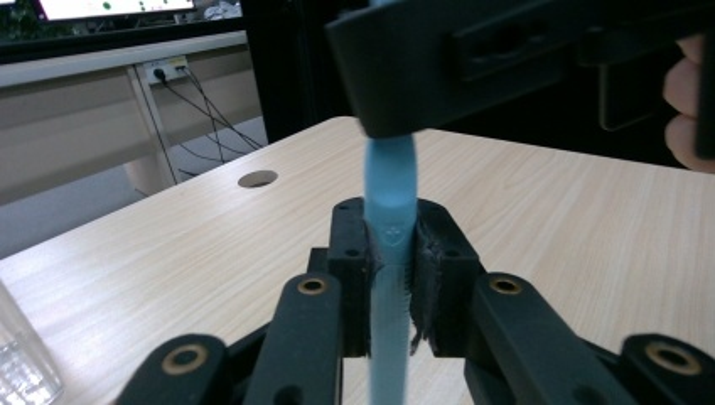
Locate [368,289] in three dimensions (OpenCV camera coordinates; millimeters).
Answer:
(2, 19, 83)

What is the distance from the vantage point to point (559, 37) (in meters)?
0.072

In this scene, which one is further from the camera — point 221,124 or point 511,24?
point 221,124

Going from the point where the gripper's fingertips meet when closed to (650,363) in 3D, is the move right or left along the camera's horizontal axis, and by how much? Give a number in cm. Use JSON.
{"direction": "right", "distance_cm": 3.4}

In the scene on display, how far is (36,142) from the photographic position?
1.248m

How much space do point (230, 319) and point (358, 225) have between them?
0.205 metres

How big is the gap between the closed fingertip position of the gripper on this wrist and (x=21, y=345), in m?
0.220

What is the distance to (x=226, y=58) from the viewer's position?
1.638 metres

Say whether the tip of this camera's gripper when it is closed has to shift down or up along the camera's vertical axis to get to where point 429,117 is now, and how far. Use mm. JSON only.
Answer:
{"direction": "up", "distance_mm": 25}

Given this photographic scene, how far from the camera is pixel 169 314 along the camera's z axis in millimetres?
267

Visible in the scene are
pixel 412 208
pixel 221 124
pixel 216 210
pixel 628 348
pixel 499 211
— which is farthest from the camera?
pixel 221 124

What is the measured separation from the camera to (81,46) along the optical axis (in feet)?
2.887

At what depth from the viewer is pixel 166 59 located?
142.6cm

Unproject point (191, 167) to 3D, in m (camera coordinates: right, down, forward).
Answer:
(-0.830, -0.175, 1.821)

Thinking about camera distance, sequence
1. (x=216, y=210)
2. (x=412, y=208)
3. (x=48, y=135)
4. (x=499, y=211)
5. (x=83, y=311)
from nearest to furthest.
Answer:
1. (x=412, y=208)
2. (x=83, y=311)
3. (x=499, y=211)
4. (x=216, y=210)
5. (x=48, y=135)

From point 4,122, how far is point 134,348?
4.602 feet

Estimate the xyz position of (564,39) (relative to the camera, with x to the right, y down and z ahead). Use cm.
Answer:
(4.1, -3.2, 7.2)

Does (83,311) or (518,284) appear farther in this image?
(83,311)

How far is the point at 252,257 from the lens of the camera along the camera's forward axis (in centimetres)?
32.0

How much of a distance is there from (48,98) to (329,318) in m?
1.616

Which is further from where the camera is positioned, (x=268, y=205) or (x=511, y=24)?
(x=268, y=205)

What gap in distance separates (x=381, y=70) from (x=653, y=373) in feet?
0.217

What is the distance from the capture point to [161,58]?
1411 millimetres

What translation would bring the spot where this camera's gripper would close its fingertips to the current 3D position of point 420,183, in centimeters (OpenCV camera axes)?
(6.2, -3.0, 30.1)

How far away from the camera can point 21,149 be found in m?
1.224

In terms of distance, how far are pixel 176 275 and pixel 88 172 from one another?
1.417m

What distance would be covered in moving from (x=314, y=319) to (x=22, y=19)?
6.827 ft
